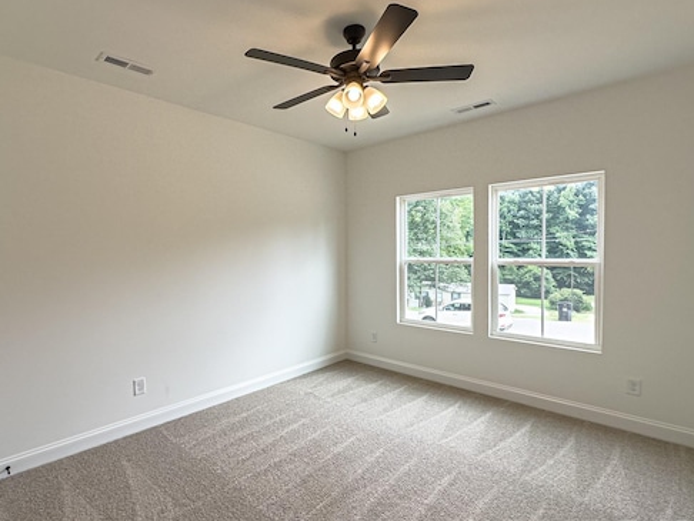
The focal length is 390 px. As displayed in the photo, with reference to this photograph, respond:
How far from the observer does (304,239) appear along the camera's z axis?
4409 mm

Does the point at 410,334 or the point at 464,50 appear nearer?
the point at 464,50

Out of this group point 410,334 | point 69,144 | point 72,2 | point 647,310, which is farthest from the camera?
point 410,334

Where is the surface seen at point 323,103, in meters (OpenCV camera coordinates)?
(-0.22, -1.34, 3.28)

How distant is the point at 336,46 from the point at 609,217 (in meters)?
2.50

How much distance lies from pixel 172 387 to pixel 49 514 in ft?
4.09

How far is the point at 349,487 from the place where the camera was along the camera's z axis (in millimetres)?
2335

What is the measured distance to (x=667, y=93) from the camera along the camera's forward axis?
3.02 m

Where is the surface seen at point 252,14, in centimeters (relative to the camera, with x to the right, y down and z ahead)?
(-52, -132, 204)

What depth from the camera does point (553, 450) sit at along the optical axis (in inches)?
113

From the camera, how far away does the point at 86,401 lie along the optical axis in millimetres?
2636

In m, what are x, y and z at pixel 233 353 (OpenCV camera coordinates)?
(-1.11, 0.90, 3.63)

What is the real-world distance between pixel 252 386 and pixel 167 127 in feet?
8.29

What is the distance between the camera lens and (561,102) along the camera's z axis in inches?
135

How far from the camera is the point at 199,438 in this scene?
9.27 ft

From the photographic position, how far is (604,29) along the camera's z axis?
2.40 m

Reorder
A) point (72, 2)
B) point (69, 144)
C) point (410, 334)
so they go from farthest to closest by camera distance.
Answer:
point (410, 334), point (69, 144), point (72, 2)

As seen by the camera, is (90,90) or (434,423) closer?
(90,90)

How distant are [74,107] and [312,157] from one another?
8.05 feet

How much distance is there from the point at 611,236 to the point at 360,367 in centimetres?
280

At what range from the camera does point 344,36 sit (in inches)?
88.2

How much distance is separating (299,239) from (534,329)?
249cm

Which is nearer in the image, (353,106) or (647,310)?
(353,106)
